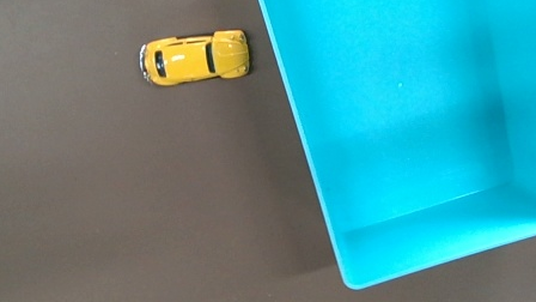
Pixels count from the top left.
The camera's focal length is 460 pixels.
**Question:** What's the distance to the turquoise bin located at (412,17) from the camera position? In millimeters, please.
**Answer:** Approx. 484 mm.

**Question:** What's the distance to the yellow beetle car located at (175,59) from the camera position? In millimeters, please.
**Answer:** Approx. 452 mm.

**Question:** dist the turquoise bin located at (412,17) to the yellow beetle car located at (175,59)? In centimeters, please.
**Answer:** Approx. 24.8 cm.

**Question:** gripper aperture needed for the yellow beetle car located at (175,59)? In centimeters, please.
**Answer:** Approx. 4.4 cm.

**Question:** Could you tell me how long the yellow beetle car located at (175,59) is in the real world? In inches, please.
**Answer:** Approx. 4.4 in.

